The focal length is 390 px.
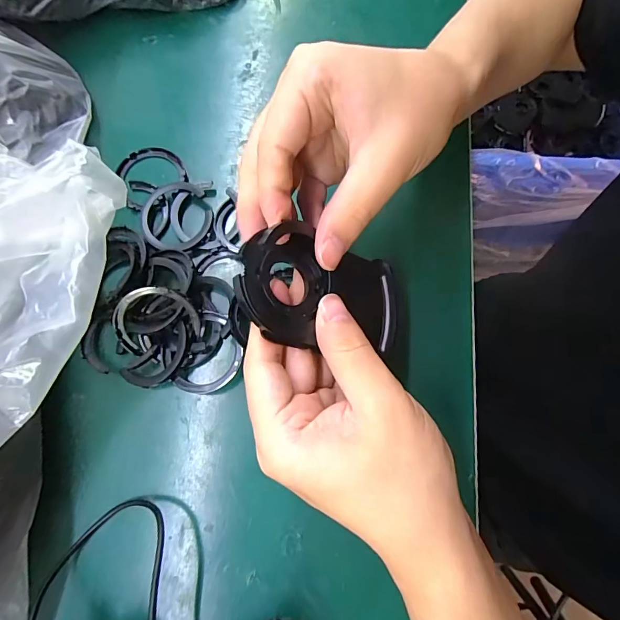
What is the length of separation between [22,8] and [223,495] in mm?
369

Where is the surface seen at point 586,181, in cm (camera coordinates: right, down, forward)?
(44.9, -20.9, 64.2)

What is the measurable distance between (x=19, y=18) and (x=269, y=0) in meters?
0.190

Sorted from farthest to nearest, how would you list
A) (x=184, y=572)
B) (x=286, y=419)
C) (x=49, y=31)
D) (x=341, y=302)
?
(x=49, y=31)
(x=184, y=572)
(x=341, y=302)
(x=286, y=419)

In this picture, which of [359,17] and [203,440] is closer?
[203,440]

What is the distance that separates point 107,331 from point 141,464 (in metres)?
0.087

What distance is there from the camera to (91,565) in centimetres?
24.9

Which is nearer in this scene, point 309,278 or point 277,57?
point 309,278

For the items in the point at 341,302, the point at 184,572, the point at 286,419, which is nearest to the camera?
the point at 286,419

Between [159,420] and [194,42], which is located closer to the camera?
[159,420]

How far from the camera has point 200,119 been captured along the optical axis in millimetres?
302

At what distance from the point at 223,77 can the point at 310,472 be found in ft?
0.986

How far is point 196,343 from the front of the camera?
0.808 ft

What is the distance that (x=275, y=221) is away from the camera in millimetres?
173

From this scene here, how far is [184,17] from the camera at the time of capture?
0.328m

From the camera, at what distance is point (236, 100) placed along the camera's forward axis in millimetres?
306

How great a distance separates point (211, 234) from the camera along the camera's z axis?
0.893ft

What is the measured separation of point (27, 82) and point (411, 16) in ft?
0.974

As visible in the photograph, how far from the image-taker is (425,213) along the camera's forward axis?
0.837 feet

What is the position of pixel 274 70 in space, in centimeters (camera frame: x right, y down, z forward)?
(-2.8, -19.0, 31.2)

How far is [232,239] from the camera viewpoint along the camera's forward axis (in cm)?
27.2

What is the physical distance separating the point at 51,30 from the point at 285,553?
0.409m

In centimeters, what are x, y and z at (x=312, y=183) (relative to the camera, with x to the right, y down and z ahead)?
(0.2, -6.9, 21.6)
